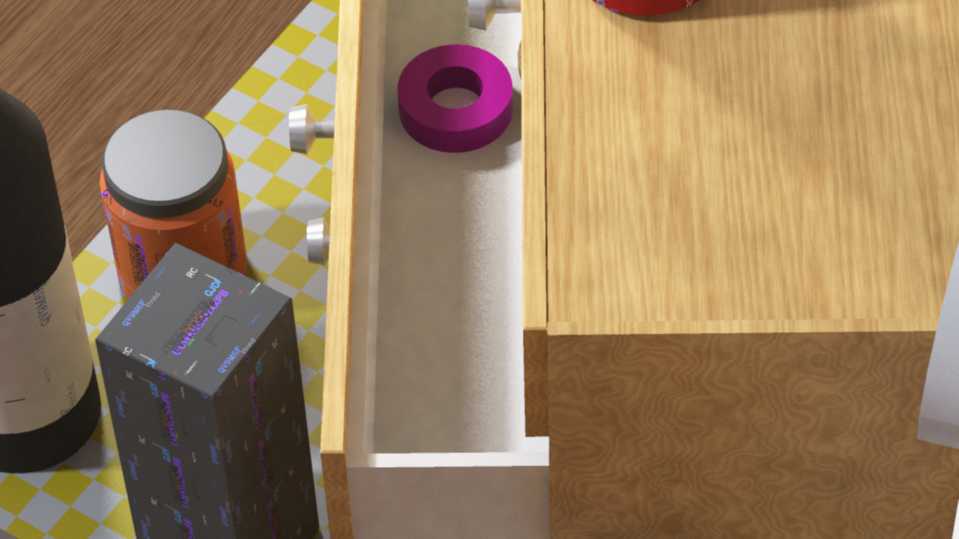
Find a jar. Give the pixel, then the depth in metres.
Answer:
[169, 194], 1.735 metres

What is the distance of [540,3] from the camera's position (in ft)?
5.122

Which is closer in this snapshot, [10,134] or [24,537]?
[10,134]

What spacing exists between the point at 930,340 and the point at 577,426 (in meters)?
0.176

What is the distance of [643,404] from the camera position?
57.69 inches

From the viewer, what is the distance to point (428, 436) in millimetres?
1629

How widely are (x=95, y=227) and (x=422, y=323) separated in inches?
44.42

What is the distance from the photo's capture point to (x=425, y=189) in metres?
1.732

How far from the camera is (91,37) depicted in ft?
9.505

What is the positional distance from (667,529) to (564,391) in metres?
0.131

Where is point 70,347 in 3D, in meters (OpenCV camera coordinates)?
(-0.225, 0.043, 1.699)

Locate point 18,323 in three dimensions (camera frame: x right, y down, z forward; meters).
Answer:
(-0.246, 0.029, 1.648)

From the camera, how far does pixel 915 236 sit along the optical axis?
1452mm

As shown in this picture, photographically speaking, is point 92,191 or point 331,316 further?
point 92,191

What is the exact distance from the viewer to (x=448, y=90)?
1776mm

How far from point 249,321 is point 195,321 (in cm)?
2.7

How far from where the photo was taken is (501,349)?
166.3 centimetres

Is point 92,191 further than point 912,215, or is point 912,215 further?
point 92,191
